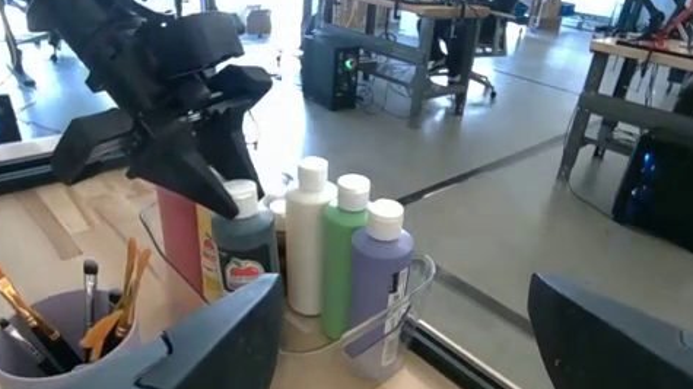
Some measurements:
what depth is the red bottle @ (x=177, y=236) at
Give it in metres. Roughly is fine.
0.44
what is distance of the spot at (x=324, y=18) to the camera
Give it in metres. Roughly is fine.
4.01
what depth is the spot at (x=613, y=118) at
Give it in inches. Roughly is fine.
101
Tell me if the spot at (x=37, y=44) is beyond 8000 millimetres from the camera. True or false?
false
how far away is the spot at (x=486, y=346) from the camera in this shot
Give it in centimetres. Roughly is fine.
163
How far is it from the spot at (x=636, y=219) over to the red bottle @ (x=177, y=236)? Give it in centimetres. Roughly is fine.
262
